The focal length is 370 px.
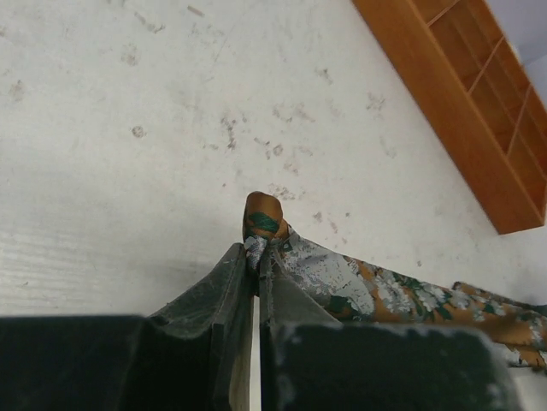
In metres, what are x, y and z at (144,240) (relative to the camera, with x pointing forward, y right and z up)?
(0.190, -0.067, -0.018)

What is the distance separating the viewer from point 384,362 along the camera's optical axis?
0.101ft

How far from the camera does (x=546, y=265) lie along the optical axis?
1.706 feet

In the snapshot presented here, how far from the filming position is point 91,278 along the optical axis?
16.9 cm

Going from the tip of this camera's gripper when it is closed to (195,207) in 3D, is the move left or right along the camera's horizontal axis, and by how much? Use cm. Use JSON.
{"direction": "left", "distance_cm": 3.8}

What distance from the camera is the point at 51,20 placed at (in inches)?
7.61

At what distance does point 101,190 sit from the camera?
0.18 meters

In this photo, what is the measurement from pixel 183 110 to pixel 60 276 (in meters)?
0.12

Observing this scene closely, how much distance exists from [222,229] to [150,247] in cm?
4.5

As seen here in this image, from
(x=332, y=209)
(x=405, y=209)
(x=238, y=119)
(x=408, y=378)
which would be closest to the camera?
(x=408, y=378)

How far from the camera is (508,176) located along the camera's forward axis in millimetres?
407

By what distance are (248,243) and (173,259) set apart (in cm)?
7.8

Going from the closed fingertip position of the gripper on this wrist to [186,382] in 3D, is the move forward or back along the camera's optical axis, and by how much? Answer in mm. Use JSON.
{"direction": "back", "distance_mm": 97}

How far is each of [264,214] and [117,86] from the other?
129mm

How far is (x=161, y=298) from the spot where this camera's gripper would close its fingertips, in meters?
0.07

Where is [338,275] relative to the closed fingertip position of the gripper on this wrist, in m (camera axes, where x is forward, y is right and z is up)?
(0.046, 0.041, -0.018)

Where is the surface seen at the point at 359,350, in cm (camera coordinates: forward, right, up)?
(3.2, 0.7, -1.2)

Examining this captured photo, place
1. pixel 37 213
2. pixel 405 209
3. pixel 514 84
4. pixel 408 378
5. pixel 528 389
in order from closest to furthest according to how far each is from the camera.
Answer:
1. pixel 408 378
2. pixel 37 213
3. pixel 405 209
4. pixel 528 389
5. pixel 514 84

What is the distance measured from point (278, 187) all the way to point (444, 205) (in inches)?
8.84

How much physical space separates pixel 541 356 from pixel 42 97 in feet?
1.33

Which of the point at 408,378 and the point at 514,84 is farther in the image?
the point at 514,84

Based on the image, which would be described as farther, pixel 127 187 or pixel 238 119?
pixel 238 119

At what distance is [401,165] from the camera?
1.186 ft

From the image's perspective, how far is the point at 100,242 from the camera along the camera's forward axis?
6.95 inches

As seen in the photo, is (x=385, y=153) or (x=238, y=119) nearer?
(x=238, y=119)

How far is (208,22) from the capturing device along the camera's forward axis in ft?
0.86

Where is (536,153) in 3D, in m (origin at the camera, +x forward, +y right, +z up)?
(0.513, 0.364, 0.072)
